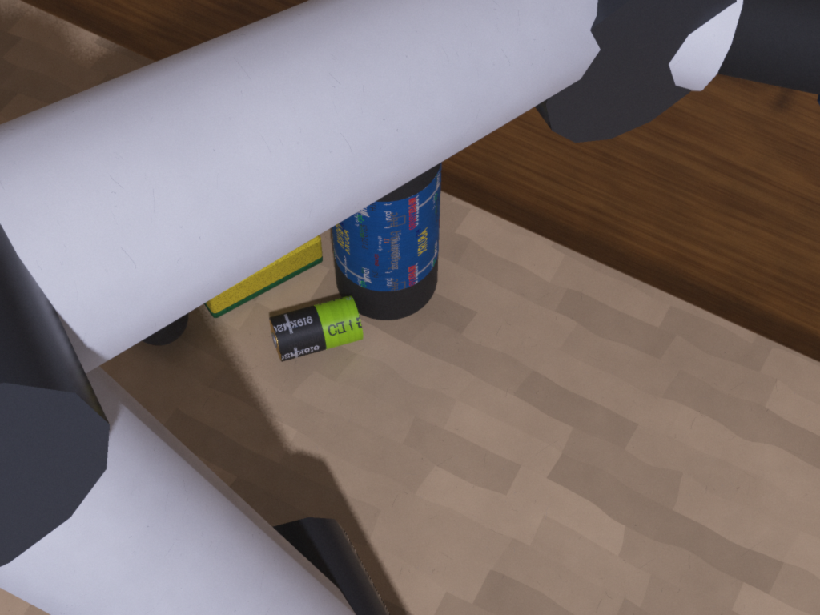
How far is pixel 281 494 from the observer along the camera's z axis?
41.34 inches

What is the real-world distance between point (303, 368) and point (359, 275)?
0.081m

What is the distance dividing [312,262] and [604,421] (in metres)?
0.247

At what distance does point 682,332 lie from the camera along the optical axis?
1118mm

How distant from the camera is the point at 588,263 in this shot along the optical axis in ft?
3.769

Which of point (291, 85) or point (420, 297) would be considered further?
point (420, 297)

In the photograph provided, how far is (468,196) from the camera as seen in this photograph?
1.723 metres

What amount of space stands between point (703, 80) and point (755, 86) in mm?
618

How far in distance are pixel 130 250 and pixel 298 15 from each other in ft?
0.497

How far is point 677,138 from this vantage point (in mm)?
1462

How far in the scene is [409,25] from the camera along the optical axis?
59.5 centimetres

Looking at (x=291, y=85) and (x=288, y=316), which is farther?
(x=288, y=316)

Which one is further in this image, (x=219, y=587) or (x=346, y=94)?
(x=219, y=587)

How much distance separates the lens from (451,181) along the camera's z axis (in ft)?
5.635

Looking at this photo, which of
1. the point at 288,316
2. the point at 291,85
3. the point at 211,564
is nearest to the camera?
the point at 291,85

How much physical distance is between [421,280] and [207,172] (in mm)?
604

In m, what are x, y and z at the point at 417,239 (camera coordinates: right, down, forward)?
(0.005, -0.047, 1.044)

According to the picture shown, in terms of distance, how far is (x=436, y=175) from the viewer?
1.007 m

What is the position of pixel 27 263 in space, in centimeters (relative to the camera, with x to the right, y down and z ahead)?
(-10.9, -1.3, 43.7)

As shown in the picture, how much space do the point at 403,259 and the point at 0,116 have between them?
379 millimetres

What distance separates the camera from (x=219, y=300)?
1.106 m

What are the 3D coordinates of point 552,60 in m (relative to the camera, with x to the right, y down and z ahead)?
(0.062, -0.108, 0.669)

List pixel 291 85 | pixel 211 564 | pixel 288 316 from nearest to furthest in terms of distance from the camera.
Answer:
pixel 291 85 → pixel 211 564 → pixel 288 316
